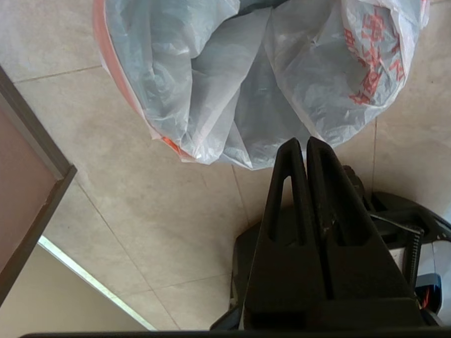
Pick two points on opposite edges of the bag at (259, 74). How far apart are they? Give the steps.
Real span ≈ 25.1 cm
Endpoints: (110, 74), (407, 74)
Span in the image = 407 - 110 = 297 px
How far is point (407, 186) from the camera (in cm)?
78.6
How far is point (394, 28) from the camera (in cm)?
25.9
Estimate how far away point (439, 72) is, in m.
0.631
